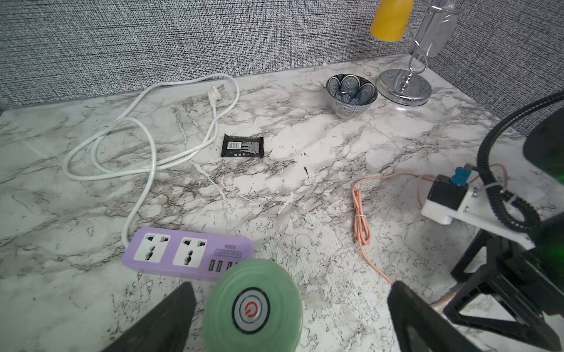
**Question:** If you had to nudge the purple power strip seen at [183, 252] into the gripper's reach, which direction, left or right, in the camera frame would you nudge it?
**Answer:** right

**Question:** In a depth map coloured red for near and blue for far, would the mint-green cordless meat grinder seen at [253, 307] be redder than the purple power strip seen at [183, 252]?
**Answer:** yes

**Question:** Assuming the purple power strip seen at [183, 252] and the mint-green cordless meat grinder seen at [253, 307] were identical in real size, which would cover fewer pixels, the purple power strip seen at [183, 252] or the mint-green cordless meat grinder seen at [253, 307]?
**Answer:** the purple power strip

**Question:** Sideways bump of the purple power strip seen at [183, 252] with the gripper: trailing edge is left or right, camera view?
**Answer:** right

